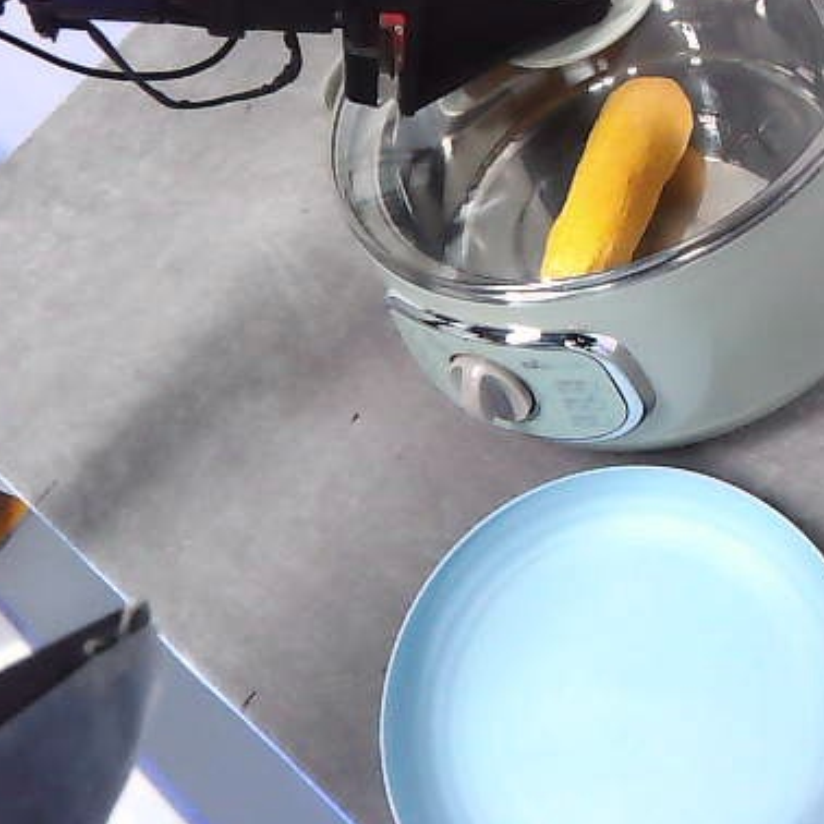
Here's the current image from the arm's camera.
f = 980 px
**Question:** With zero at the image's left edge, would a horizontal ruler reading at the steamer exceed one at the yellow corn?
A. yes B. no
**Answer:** A

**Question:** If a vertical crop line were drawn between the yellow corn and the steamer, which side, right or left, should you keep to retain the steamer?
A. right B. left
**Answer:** A

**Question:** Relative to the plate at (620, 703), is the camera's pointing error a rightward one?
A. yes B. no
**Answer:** B

